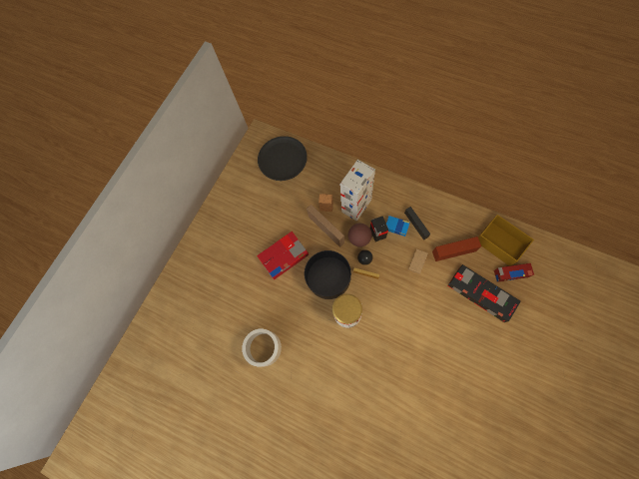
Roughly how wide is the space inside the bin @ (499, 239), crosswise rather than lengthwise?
Approx. 2.9 in.
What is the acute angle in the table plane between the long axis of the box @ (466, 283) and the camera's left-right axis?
Approx. 36°.
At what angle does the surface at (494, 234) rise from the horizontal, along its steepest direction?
Approx. 0°.
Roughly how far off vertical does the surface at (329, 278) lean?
Approx. 90°.
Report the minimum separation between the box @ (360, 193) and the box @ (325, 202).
Approx. 1.1 in.
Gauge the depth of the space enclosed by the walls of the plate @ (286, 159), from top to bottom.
Approx. 0.5 in.
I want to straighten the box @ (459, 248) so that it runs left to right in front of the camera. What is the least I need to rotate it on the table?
Approx. 13°.
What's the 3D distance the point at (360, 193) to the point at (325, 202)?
Approx. 5.6 in.
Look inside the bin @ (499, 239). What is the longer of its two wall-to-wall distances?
Approx. 4.2 in.
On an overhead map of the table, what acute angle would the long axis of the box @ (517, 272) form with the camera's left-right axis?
Approx. 8°.
